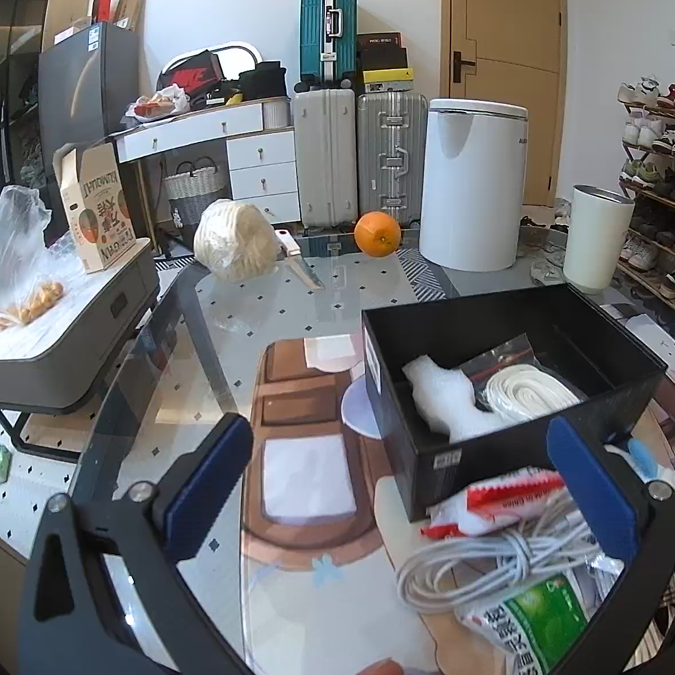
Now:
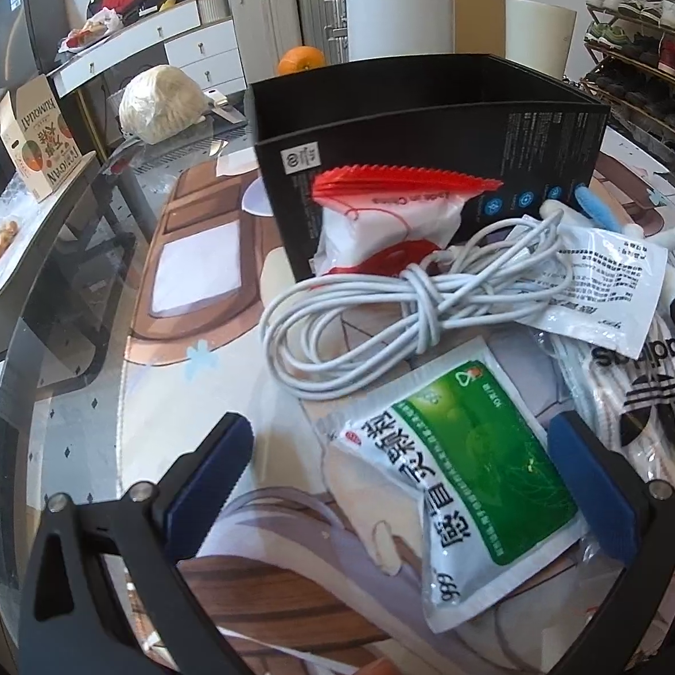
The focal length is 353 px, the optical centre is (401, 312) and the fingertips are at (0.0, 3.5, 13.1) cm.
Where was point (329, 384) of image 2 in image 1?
[447, 605]
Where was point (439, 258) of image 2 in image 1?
[530, 522]
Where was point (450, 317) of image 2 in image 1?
[537, 566]
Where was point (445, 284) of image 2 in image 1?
[536, 545]
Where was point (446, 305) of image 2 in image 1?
[536, 560]
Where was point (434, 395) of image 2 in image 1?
[531, 597]
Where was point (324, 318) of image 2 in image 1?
[446, 565]
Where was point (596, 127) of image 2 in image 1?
[657, 380]
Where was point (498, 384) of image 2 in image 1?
[572, 590]
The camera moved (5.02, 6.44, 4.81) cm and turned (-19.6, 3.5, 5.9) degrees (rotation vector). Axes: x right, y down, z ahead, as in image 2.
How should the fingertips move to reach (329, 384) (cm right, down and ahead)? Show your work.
Same point in image 1: (447, 605)
Lens distortion: too large to triangulate
Depth: about 12.0 cm
Right of the camera = (x - centre x) * depth / focal length = (329 - 401) * 12.0 / 353 = -2.4 cm
Down from the camera = (y - centre y) * depth / focal length = (384 - 312) * 12.0 / 353 = 2.4 cm
Offset = (right, down, depth) - fingertips = (-2.4, 2.4, 12.0) - (0.0, 3.5, 13.1) = (-2.4, -1.1, -1.1) cm
Is that point where the fingertips would close? maybe
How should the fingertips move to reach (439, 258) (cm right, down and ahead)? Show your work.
Same point in image 1: (530, 522)
Lens distortion: too large to triangulate
Depth: about 13.1 cm
Right of the camera = (x - centre x) * depth / focal length = (439 - 401) * 13.1 / 353 = 1.4 cm
Down from the camera = (y - centre y) * depth / focal length = (258 - 312) * 13.1 / 353 = -2.0 cm
Offset = (right, down, depth) - fingertips = (1.4, -2.0, 13.1) - (0.0, 3.5, 13.1) = (1.4, -5.5, 0.0) cm
Is that point where the fingertips would close? no
